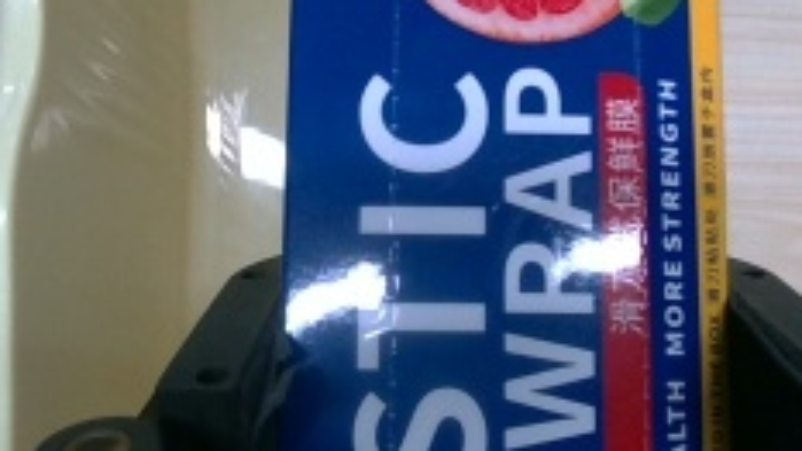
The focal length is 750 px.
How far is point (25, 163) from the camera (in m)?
0.17
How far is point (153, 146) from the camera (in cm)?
26.1
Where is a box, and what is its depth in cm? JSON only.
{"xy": [500, 277], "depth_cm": 8.4}
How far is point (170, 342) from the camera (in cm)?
28.4
